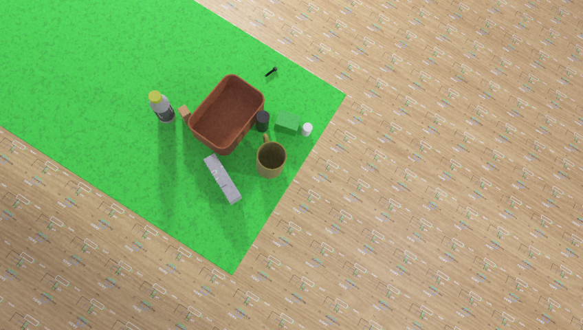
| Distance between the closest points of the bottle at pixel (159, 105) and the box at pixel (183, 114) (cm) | 2 cm |
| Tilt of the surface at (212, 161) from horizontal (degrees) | 0° |
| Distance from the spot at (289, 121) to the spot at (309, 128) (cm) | 6 cm |
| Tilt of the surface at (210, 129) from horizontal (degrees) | 0° |
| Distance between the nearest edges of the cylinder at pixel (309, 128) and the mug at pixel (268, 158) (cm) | 9 cm |
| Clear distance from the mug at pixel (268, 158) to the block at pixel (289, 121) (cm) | 4 cm |
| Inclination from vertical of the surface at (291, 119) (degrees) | 90° |
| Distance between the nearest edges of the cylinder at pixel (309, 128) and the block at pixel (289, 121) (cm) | 1 cm |
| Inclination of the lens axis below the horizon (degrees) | 75° |
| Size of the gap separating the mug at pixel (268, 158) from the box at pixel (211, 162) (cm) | 8 cm |
